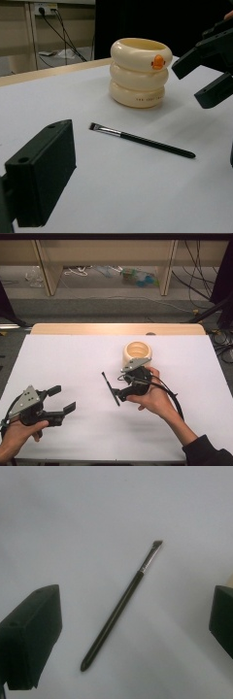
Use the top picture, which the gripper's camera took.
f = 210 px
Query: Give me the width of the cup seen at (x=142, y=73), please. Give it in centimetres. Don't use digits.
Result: ten centimetres
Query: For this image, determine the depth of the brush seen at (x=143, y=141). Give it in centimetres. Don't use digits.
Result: twenty-nine centimetres
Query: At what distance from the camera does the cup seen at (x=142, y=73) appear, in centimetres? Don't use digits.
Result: thirty-three centimetres
